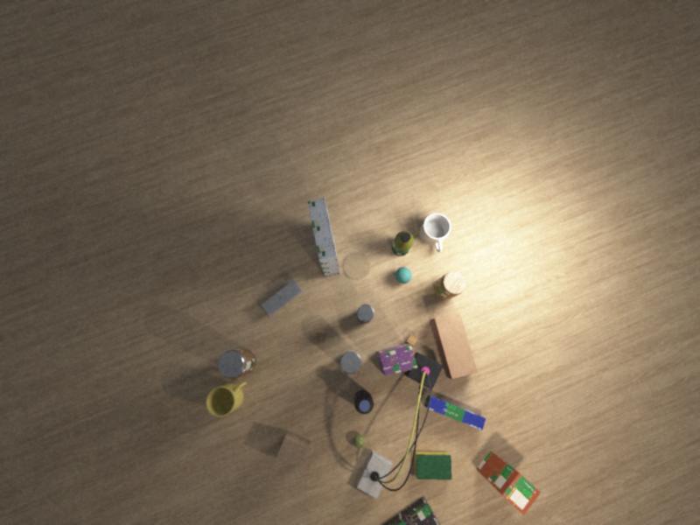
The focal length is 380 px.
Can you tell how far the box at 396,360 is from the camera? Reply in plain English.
The camera's distance to the box at 396,360 comes out to 1100 mm.

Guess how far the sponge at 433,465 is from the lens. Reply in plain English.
The range from the camera to the sponge at 433,465 is 1156 mm.

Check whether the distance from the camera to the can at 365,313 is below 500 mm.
no

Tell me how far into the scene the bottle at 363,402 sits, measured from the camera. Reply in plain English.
The scene depth at the bottle at 363,402 is 1096 mm.

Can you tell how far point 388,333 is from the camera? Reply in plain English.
The camera's distance to point 388,333 comes out to 1269 mm.

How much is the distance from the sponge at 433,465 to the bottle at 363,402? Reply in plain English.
The straight-line distance between the sponge at 433,465 and the bottle at 363,402 is 310 mm.

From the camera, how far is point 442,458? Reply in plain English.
Measured from the camera, point 442,458 is 1160 mm away.

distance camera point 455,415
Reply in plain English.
In camera coordinates, point 455,415 has a depth of 1173 mm.

